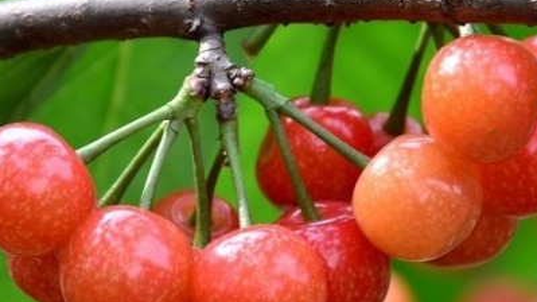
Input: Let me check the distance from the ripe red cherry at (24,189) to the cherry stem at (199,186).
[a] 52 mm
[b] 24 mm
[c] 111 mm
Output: [b]
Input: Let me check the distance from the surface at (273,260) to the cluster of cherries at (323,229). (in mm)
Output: 15 mm
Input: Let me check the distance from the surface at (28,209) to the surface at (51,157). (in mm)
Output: 8 mm
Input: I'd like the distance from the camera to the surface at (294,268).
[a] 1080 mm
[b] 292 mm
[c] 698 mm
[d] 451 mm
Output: [b]
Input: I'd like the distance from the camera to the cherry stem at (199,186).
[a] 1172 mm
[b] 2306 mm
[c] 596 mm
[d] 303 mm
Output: [d]
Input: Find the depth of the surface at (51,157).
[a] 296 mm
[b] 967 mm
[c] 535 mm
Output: [a]
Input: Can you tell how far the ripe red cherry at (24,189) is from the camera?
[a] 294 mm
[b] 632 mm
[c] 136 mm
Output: [a]
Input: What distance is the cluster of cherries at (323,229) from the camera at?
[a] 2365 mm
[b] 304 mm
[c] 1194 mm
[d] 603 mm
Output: [b]
